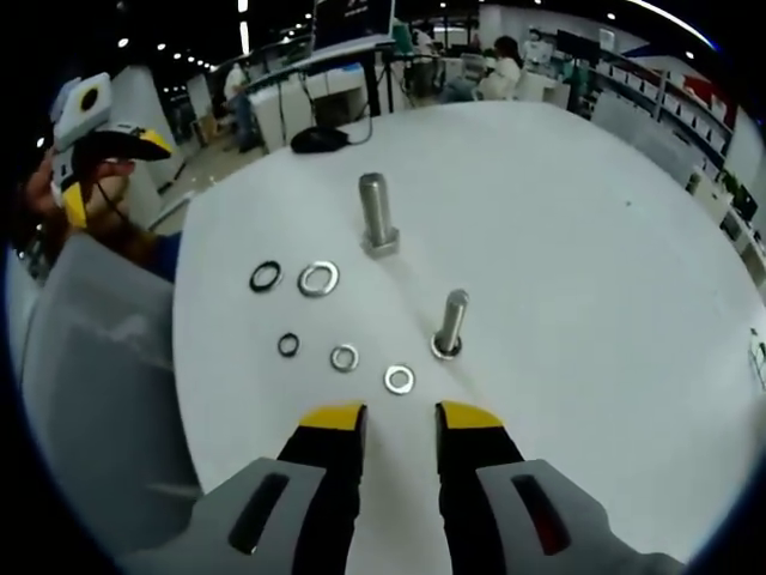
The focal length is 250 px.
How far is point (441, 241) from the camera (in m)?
0.21
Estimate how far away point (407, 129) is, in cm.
39.3
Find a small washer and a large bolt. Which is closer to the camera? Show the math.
Small washer: pixel (402, 389), depth ≈ 14.6 cm
Large bolt: pixel (381, 236), depth ≈ 19.9 cm
Depths: 14.6 < 19.9
Closer to the camera: small washer
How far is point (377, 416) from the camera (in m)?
0.14
